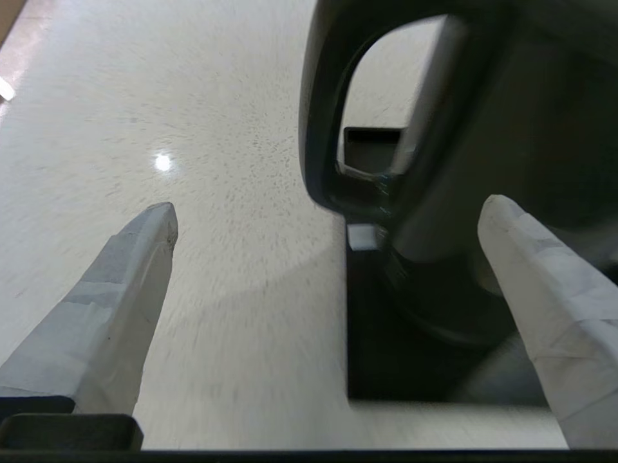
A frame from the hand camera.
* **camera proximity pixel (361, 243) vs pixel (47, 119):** Pixel (361, 243)
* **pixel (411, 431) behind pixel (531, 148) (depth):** 13.6 cm
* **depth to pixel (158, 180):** 40.2 cm
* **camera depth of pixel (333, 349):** 32.3 cm
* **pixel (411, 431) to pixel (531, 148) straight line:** 22.0 cm
